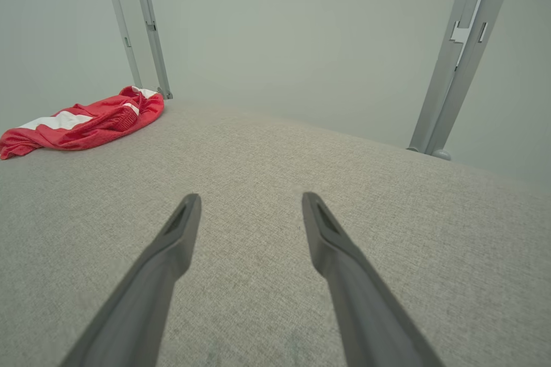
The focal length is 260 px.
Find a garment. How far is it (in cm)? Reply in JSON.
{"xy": [82, 127], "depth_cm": 39.6}
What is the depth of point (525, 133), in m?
0.470
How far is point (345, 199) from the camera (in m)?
0.251
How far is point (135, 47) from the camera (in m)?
1.017
